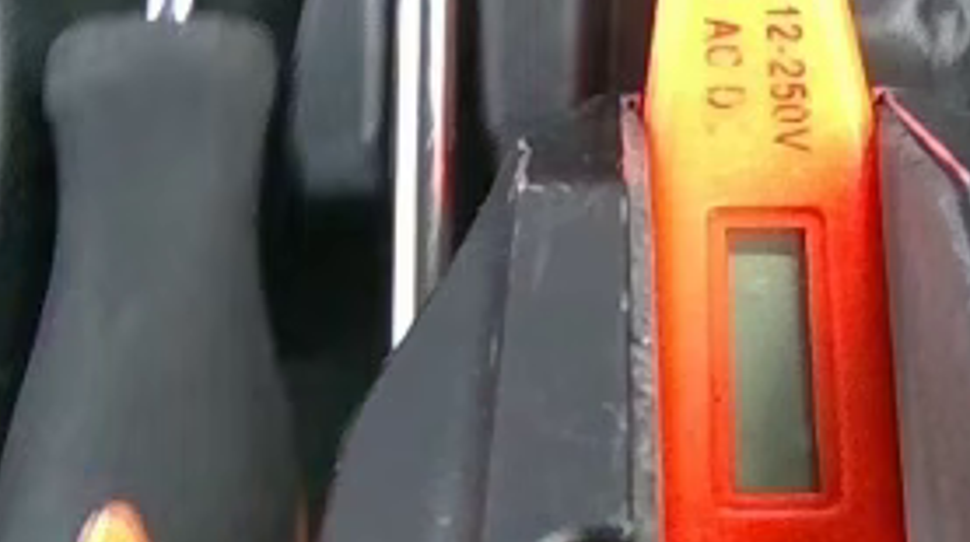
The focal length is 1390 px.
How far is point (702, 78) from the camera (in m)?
0.10
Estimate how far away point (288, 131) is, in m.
0.12
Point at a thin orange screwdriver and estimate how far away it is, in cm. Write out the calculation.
Location: (758, 246)
Opposite edges: (653, 173), (874, 170)
Span in pixels = √((874 − 653)² + (173 − 170)²) = 221 px
Real span ≈ 1.5 cm
Depth = focal length × real span / span in pixels = 1390 × 1.5 / 221 = 9.4 cm
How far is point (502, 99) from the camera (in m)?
0.12
